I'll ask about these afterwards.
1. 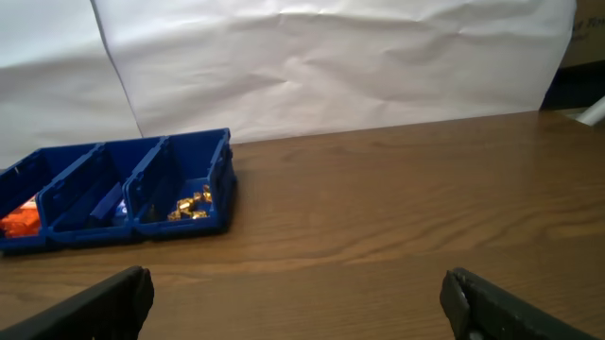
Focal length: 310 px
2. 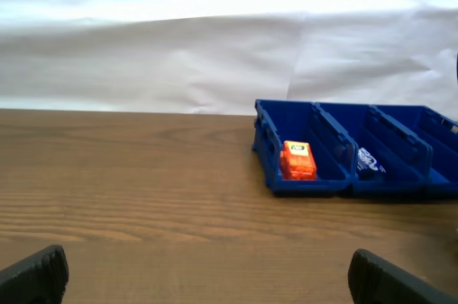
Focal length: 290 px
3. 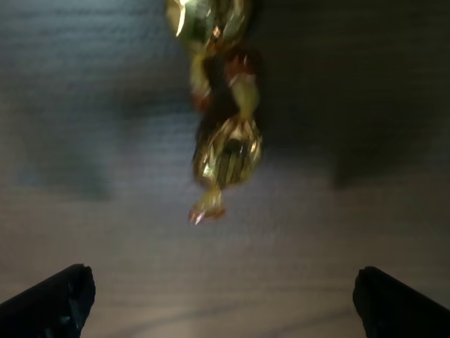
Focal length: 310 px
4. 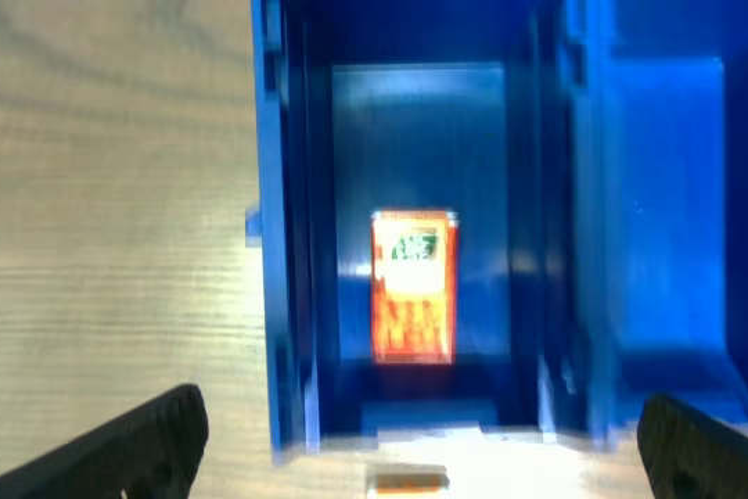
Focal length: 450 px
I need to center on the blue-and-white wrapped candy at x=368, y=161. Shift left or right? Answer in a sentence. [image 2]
For the blue-and-white wrapped candy at x=368, y=161, it's right.
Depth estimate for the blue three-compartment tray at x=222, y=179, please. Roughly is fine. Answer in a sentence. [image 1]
I'd estimate 40 centimeters.
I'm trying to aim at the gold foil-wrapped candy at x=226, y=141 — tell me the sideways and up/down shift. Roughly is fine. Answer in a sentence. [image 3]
I'd say 0 centimeters left and 4 centimeters up.
